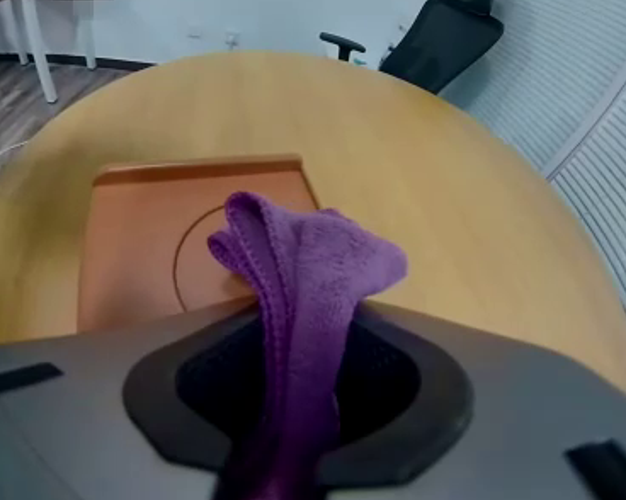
From the camera, how far is point (417, 68)? A rough figure will do.
Around 36 inches.
Is the flat brown box at (152, 238) out past 3 inches from the camera?
Yep.
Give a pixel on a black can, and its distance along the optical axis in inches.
I don't see the black can anywhere in the frame.
